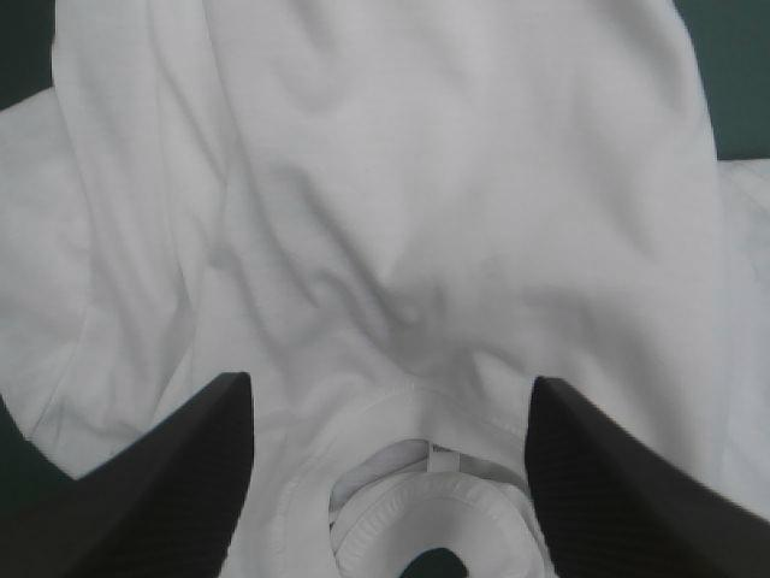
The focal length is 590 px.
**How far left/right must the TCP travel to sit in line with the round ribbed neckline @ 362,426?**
Approximately 1.0 centimetres left.

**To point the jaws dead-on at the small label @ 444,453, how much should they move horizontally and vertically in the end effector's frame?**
It's 2.2 centimetres right and 7.7 centimetres down in the gripper's frame.

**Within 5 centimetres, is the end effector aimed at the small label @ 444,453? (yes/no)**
no

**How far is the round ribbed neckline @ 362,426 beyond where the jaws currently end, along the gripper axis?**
About 8.9 centimetres, forward only.

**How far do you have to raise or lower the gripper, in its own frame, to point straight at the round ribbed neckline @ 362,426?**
It's 6.8 centimetres down.

